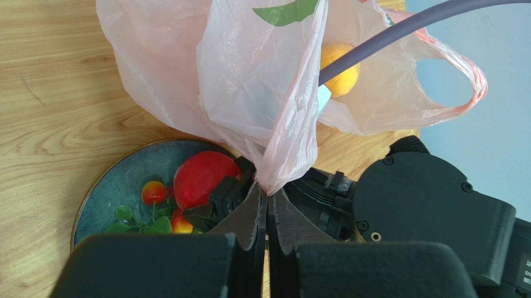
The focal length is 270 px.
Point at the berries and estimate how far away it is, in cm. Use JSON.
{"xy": [153, 193], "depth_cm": 28.3}
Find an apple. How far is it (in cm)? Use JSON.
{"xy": [202, 176], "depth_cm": 26.6}
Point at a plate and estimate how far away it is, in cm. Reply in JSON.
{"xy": [118, 179], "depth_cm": 27.3}
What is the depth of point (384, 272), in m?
0.032
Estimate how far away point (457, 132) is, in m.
0.652
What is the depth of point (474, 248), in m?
0.147
